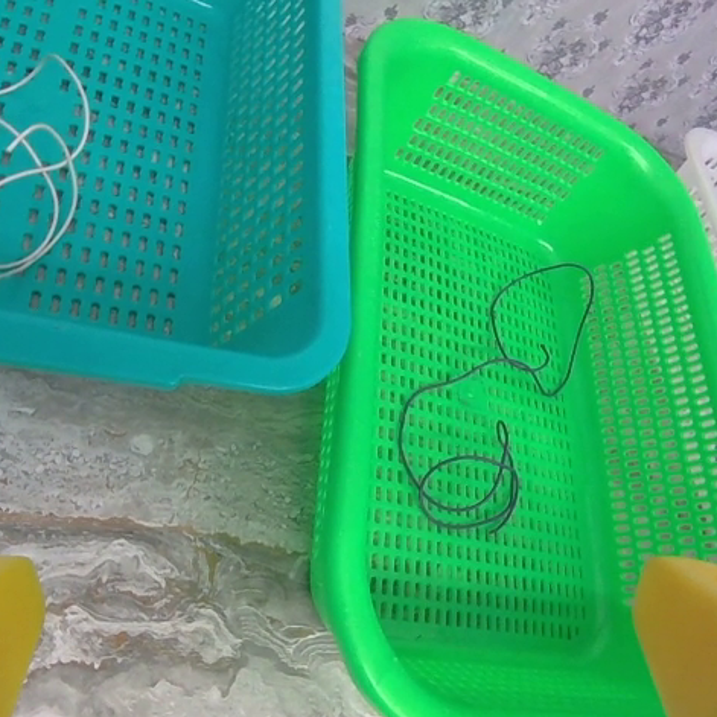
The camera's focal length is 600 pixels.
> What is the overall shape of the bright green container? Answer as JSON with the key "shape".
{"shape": "rectangular with rounded corners"}
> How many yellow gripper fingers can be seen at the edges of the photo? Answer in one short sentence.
There are two yellow gripper fingers.
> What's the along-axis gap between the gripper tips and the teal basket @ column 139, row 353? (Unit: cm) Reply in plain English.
10.0 centimetres or so.
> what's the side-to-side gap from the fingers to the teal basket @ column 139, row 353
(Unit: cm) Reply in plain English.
6.1 centimetres to the left, approximately.
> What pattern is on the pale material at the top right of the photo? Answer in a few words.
A grey floral pattern
